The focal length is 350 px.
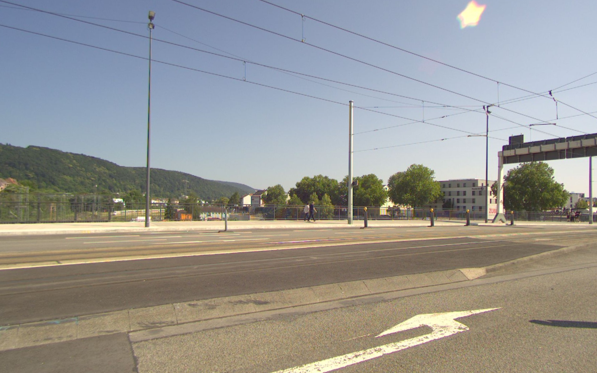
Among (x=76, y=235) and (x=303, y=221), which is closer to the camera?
(x=76, y=235)

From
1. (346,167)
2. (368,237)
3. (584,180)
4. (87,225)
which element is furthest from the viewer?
(584,180)

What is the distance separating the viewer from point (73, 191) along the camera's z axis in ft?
75.1

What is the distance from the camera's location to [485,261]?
318 inches

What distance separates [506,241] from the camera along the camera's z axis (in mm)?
12388

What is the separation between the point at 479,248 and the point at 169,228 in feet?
54.7

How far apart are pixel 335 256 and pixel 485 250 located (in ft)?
15.3

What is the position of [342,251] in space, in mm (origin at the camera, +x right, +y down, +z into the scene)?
(1102, 1603, 9030)

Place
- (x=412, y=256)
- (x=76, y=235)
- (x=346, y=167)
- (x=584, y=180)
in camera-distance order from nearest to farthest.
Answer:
(x=412, y=256) < (x=76, y=235) < (x=346, y=167) < (x=584, y=180)

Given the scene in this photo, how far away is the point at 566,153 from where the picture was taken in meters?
35.3

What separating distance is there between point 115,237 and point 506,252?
44.7 feet

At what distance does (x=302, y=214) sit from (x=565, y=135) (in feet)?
89.1

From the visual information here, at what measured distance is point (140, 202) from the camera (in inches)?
976

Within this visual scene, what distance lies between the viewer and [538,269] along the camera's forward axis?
8060mm

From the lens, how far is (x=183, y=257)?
7575mm

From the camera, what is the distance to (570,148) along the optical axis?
1383 inches

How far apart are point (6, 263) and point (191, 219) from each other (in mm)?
19280

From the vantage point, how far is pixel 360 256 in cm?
842

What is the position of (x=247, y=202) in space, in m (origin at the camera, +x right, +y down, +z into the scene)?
(-4.29, 1.28, 29.25)

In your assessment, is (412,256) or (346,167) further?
(346,167)

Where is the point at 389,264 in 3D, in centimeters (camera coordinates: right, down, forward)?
(185, 152, 726)

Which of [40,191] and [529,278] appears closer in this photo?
[529,278]

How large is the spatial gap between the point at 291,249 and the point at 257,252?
101cm
